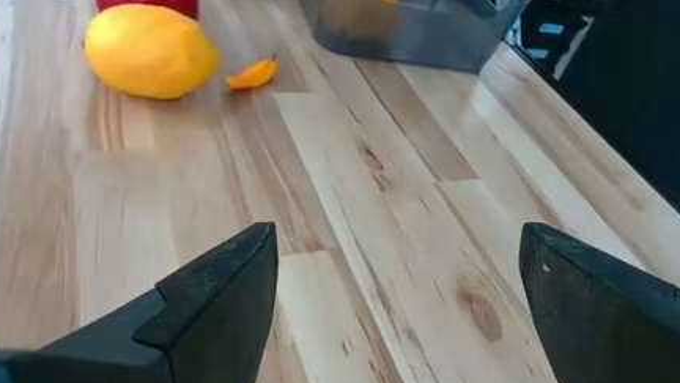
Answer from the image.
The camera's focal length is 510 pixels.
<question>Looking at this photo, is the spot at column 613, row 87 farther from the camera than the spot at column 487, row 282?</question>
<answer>Yes.</answer>
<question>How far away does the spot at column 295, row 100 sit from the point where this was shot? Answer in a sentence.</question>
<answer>By my estimate, the spot at column 295, row 100 is 37.9 cm from the camera.</answer>
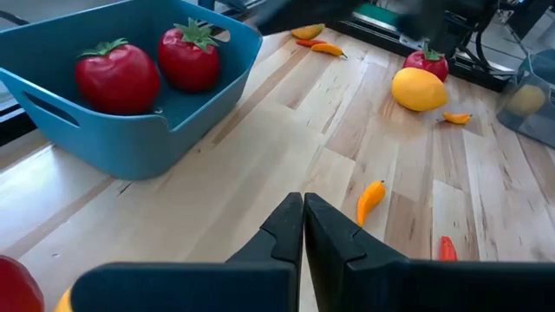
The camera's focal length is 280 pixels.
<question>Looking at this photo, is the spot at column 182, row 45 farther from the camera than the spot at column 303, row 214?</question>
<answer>Yes.</answer>
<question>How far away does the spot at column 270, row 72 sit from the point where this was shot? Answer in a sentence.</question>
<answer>By my estimate, the spot at column 270, row 72 is 41.2 cm from the camera.</answer>
